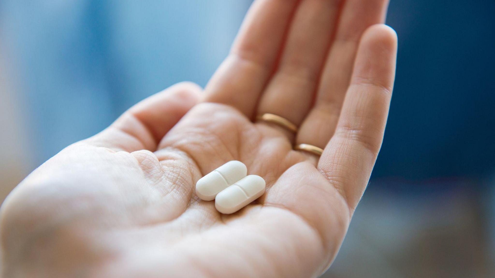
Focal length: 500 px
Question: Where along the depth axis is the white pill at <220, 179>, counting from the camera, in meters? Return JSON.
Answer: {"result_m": 0.165}

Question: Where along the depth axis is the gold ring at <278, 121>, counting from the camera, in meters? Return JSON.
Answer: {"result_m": 0.198}

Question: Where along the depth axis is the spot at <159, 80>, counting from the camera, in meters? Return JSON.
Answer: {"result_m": 0.255}

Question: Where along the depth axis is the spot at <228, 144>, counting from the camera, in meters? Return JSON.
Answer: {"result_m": 0.184}

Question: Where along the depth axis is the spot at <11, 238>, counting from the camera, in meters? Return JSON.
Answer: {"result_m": 0.135}

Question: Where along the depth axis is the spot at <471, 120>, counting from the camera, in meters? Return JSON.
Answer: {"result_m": 0.255}

